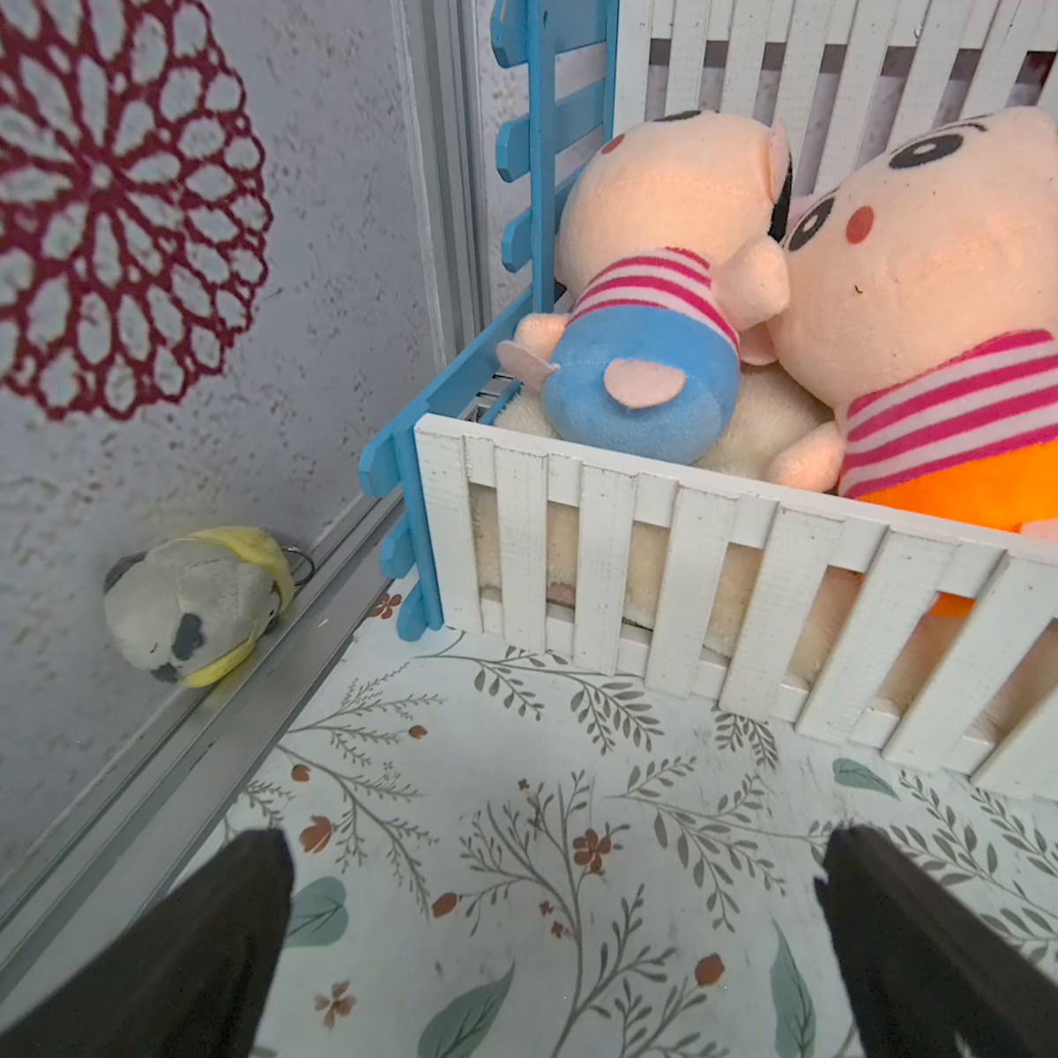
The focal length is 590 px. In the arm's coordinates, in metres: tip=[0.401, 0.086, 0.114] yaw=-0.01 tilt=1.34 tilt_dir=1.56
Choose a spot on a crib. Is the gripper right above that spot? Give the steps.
Crib: at (775, 587)
Where the gripper would land: (567, 1035)
Gap right in the picture ≈ 0.070 m
Gap up in the picture ≈ 0.102 m
Picture right, in the arm's axes = (cos(yaw), sin(yaw)) = (cos(-0.01), sin(-0.01)) = (1.000, -0.010)
Picture up, in the arm's axes = (-sin(yaw), cos(yaw)) = (0.010, 1.000)
Move = gap right · picture right + gap up · picture up = 0.070 · (1.000, -0.010) + 0.102 · (0.010, 1.000) = (0.071, 0.101) m
Goal = tip + move = (0.401, 0.086) + (0.071, 0.101) = (0.472, 0.187) m
Distance to move = √(0.071² + 0.101²) = 0.123 m
Lined up (within 0.02 m)? 0.123 ≥ 0.02, so no
